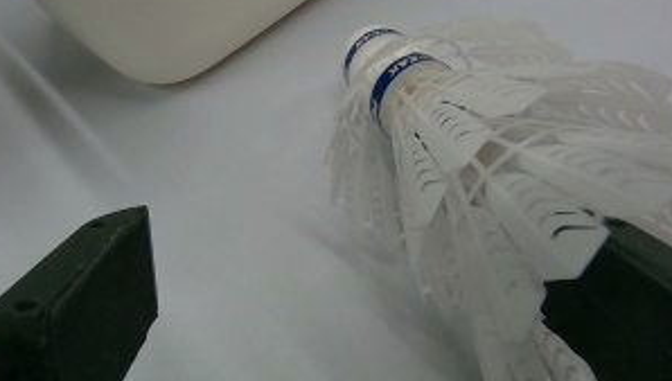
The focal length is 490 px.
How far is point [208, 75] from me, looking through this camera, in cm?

The camera is 21.6 centimeters from point [208, 75].

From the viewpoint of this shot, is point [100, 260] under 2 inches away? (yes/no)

no

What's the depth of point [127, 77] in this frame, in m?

Roughly 0.229 meters from the viewpoint.

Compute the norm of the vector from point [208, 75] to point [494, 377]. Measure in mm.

~167 millimeters

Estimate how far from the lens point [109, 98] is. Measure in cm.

Roughly 22.1 centimeters.

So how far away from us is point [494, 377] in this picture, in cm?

It's 11.3 centimeters away.

